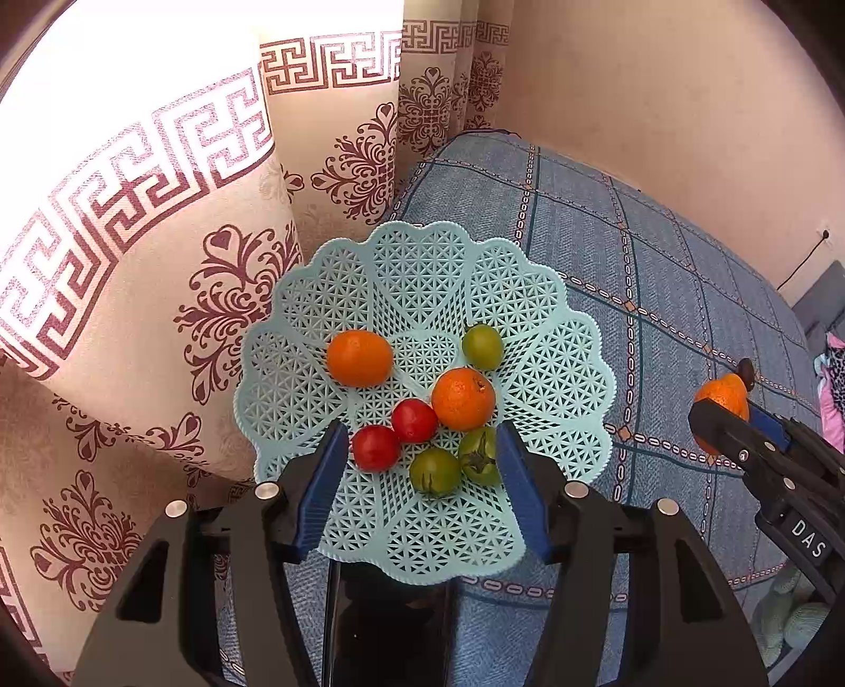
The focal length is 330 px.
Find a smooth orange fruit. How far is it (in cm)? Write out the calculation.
Location: (462, 397)
Endpoints: (448, 370), (478, 427)
Apparent size = sqrt((478 - 448)^2 + (427 - 370)^2) = 64 px
Actual size ≈ 3.7 cm
Distance = focal length * actual size / apparent size = 330 * 3.7 / 64 = 19.1 cm
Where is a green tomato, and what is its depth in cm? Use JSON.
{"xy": [435, 471], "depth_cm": 16.8}
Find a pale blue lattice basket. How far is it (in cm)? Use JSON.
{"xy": [412, 285], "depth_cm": 23.4}
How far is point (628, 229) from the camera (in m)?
0.33
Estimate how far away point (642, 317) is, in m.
0.26
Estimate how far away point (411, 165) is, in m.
0.43
